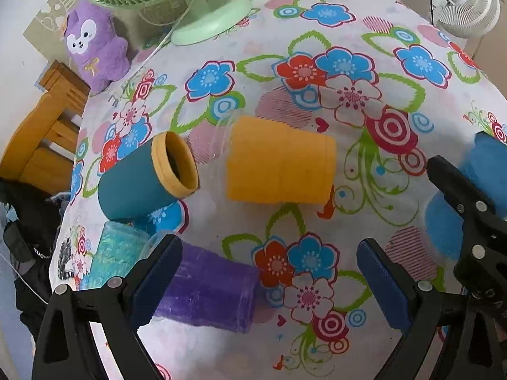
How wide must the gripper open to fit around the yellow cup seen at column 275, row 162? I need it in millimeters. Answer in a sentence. Side to side, the width of the yellow cup seen at column 275, row 162 is about 71 mm.
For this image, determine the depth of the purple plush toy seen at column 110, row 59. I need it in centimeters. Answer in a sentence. Seen from the camera, the purple plush toy seen at column 110, row 59 lies at a depth of 31.1 cm.
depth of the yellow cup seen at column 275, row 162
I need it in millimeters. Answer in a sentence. The range from the camera to the yellow cup seen at column 275, row 162 is 139 mm.
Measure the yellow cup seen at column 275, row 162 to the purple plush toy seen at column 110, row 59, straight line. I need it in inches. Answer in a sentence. Measured in 3D, the distance from the yellow cup seen at column 275, row 162 to the purple plush toy seen at column 110, row 59 is 17.0 in.
